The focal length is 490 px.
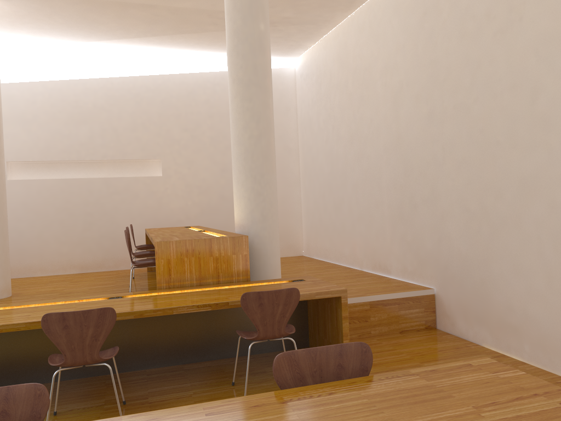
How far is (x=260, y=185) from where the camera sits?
4.54 metres

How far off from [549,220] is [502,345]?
3.58 feet

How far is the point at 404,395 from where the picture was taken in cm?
154

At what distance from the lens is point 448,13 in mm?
4197

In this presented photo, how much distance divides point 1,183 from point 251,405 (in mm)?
4776

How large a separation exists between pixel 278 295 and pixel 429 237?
213 cm

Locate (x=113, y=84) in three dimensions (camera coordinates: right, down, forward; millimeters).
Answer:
(-2486, -1876, 7216)

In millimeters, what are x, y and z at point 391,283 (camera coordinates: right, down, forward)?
(1146, 746, 4992)

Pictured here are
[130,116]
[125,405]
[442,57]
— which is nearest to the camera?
[125,405]

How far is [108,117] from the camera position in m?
7.19

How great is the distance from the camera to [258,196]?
14.9 feet

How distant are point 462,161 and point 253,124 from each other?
1.87 metres

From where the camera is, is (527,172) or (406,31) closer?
(527,172)

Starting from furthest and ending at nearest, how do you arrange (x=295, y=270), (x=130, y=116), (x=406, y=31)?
(x=130, y=116) > (x=295, y=270) > (x=406, y=31)

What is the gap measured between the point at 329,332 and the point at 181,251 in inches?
52.3

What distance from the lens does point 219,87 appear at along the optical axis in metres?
7.68

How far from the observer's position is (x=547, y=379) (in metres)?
3.19

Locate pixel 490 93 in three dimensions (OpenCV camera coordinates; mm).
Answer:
(1624, -904, 3756)

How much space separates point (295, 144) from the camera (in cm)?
805

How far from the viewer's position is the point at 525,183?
3469 mm

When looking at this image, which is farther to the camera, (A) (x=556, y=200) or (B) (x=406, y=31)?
(B) (x=406, y=31)

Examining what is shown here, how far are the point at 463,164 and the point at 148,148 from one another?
485 centimetres

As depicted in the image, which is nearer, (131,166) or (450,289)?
(450,289)
